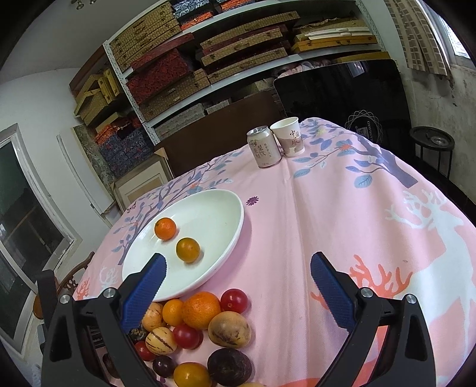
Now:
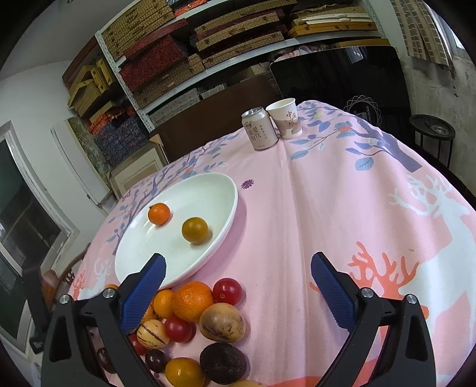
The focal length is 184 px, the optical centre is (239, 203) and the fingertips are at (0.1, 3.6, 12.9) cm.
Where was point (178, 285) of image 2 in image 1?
[186, 295]
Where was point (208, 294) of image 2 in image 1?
[217, 304]
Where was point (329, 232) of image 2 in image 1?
[329, 246]
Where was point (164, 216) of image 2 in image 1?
[170, 231]
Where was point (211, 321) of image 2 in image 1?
[220, 327]
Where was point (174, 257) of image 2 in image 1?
[181, 270]
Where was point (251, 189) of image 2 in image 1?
[256, 205]
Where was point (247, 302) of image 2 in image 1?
[253, 311]
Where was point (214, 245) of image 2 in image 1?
[221, 258]
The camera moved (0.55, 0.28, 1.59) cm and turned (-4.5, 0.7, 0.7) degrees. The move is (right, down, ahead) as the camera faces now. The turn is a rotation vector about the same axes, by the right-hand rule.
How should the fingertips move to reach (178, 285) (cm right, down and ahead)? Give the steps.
In image 1: (186, 295)
Lens distortion: too large to triangulate
Estimated depth ~ 20.5 cm
Right of the camera ~ -7.6 cm
Down from the camera ~ 10.2 cm
From the fingertips = (right, down, depth) - fingertips = (-7.6, 10.2, 20.5) - (0.1, 3.6, 12.9) = (-7.7, 6.6, 7.6) cm
Is that point where the fingertips would close? no
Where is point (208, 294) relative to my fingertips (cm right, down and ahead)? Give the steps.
In image 1: (217, 304)
Lens distortion: too large to triangulate
Estimated depth ~ 16.2 cm
Right of the camera ~ -3.0 cm
Down from the camera ~ 8.9 cm
From the fingertips = (right, down, depth) - fingertips = (-3.0, 8.9, 16.2) - (0.1, 3.6, 12.9) = (-3.1, 5.3, 3.3) cm
Is that point where the fingertips would close? no
